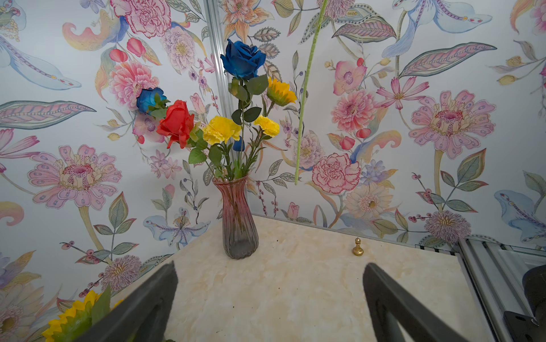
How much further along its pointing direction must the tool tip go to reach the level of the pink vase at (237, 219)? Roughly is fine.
Approx. 0.34 meters
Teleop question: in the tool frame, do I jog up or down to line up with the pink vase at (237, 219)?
Down
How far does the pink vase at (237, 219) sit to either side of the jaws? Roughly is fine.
0.09 meters left
